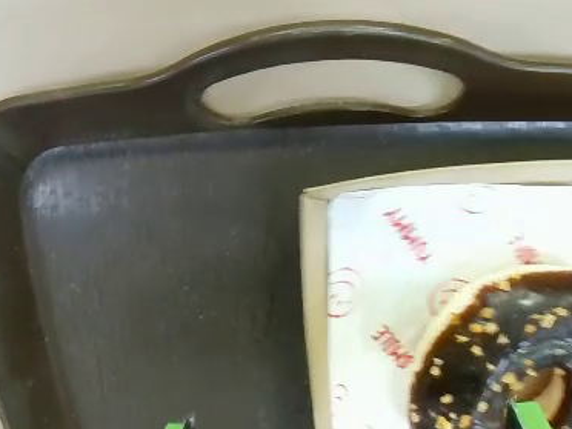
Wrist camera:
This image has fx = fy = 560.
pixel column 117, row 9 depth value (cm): 19
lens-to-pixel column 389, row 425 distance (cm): 20
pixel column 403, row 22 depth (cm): 18
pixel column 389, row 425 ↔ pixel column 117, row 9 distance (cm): 18
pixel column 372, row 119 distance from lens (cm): 19
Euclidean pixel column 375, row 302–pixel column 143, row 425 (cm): 12
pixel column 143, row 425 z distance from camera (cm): 22
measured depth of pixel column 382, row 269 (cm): 18
